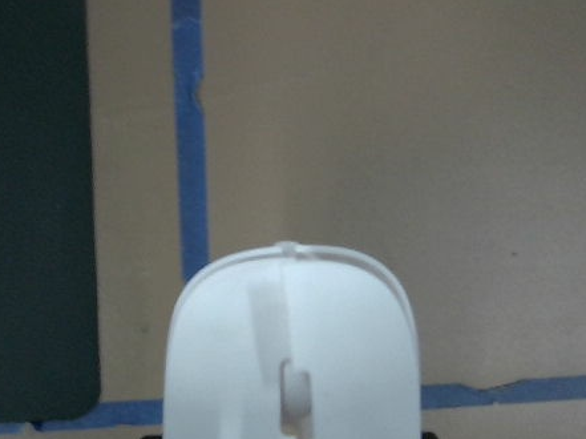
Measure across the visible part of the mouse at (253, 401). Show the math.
True size: about 5.5 cm
Edges: (164, 401), (419, 401)
Apparent size = 419 - 164 = 255 px
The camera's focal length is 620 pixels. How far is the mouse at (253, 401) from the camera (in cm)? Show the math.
Depth = focal length * true size / apparent size = 620 * 5.5 / 255 = 13.4 cm
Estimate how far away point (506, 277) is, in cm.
23.7
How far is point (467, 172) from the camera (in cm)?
22.8
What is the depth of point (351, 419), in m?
0.133
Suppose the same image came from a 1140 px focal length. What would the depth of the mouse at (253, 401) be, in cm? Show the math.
Depth = focal length * true size / apparent size = 1140 * 5.5 / 255 = 24.6 cm
